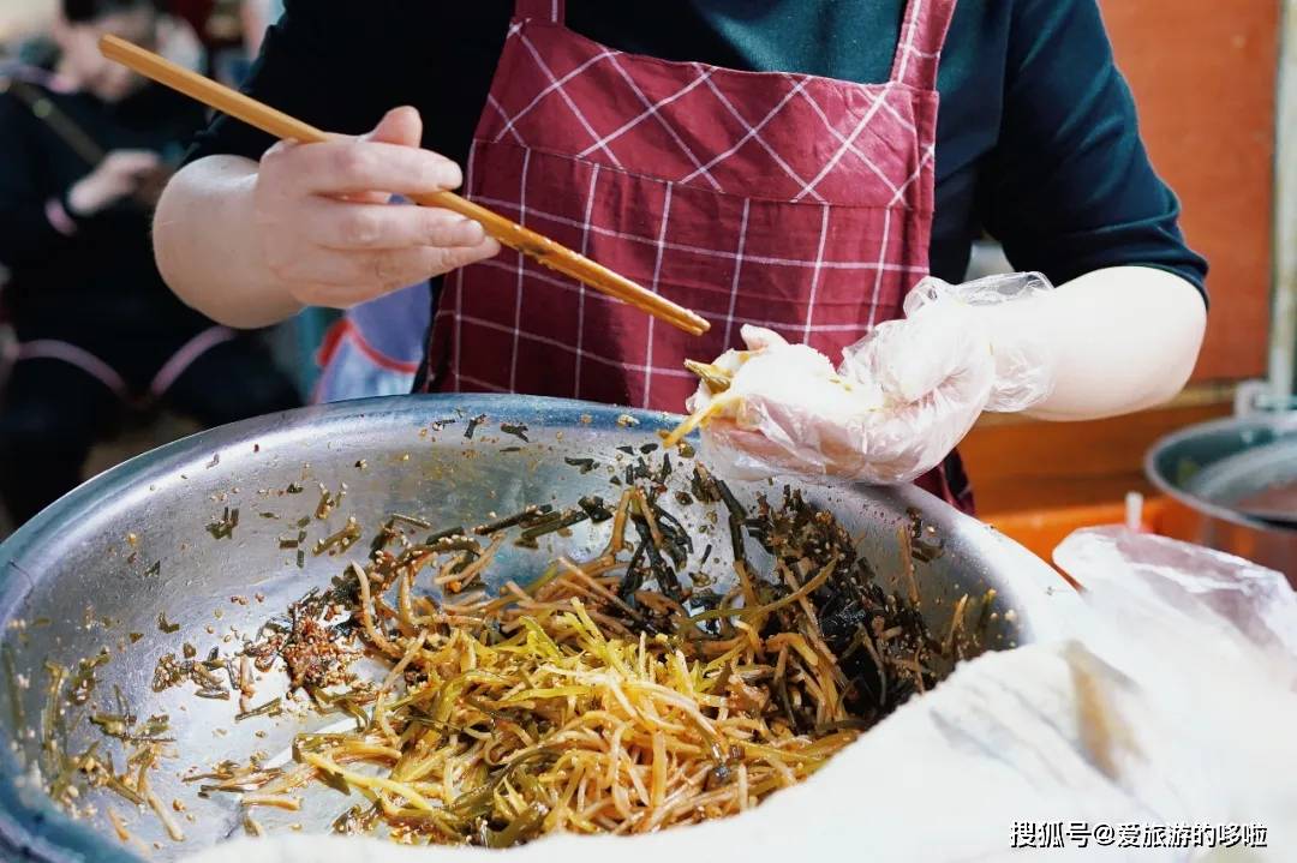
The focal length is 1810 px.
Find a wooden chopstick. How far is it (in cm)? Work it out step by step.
Position in the image: (447, 201)
Opposite edges: (103, 41), (706, 330)
Apparent size = √((706 - 103)² + (330 - 41)²) = 669 px
Physical size ≈ 25.0 cm
Distance from the camera = focal length · physical size / apparent size = 1810 · 25.0 / 669 = 67.6 cm
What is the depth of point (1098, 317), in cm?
73.6
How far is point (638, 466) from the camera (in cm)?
72.2
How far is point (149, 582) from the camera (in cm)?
66.0
